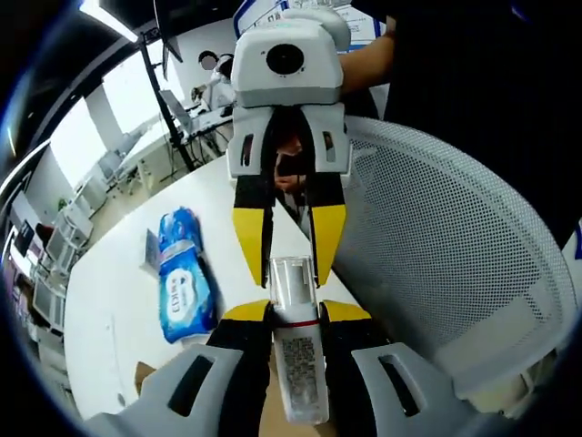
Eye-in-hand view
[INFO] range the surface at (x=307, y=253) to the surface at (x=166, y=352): 34.2 centimetres
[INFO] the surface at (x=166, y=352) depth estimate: 22.8 centimetres
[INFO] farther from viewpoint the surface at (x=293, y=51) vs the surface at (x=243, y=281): the surface at (x=243, y=281)
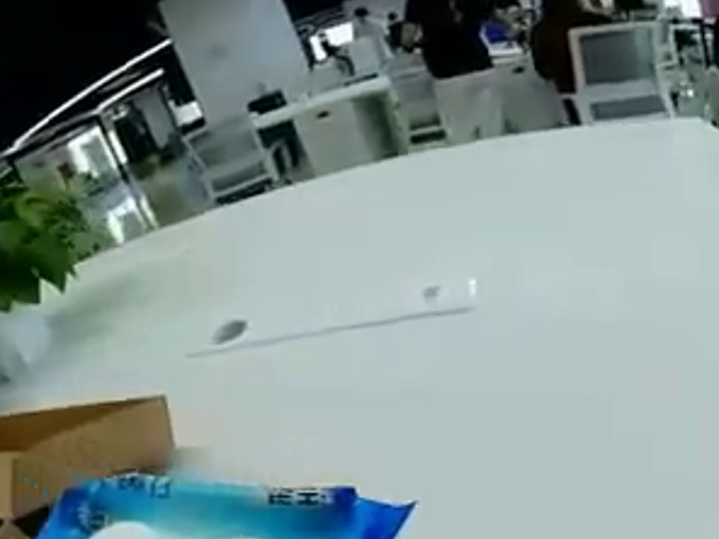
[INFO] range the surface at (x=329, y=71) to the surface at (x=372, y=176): 472.6 centimetres
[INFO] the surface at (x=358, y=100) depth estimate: 311.2 centimetres
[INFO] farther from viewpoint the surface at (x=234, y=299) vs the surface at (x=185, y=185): the surface at (x=185, y=185)
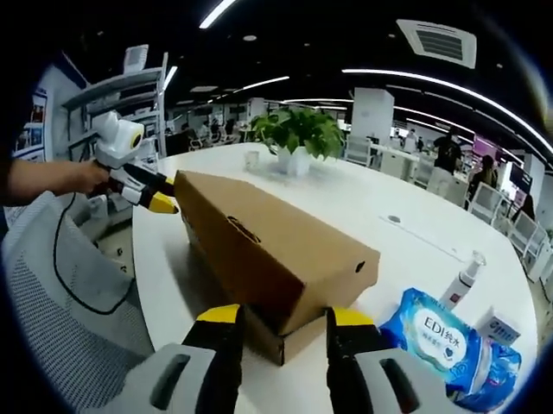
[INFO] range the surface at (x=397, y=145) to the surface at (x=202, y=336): 553.7 centimetres
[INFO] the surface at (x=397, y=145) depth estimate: 404.2 centimetres
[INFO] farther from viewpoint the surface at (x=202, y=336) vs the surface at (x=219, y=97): the surface at (x=219, y=97)
